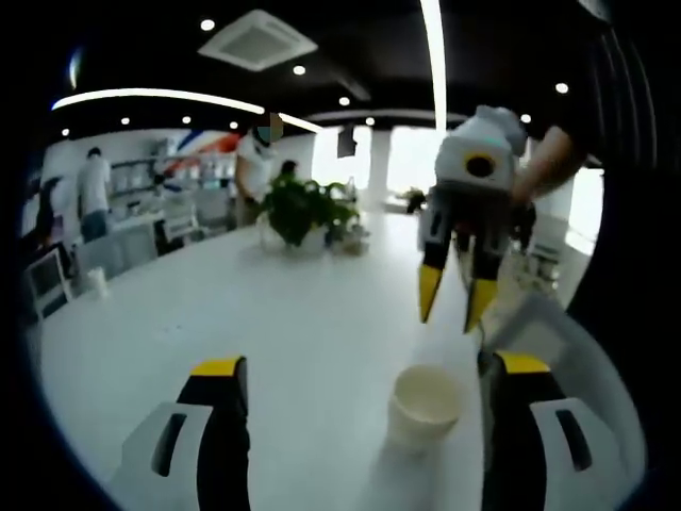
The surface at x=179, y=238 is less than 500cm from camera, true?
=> Yes.
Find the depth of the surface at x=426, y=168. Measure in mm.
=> 4752mm.
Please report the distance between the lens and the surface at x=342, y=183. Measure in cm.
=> 80.2cm.
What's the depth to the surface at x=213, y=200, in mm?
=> 2229mm.
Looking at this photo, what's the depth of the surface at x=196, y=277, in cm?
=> 57.3cm.
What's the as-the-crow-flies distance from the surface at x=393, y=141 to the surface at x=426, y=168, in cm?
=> 103.0cm.
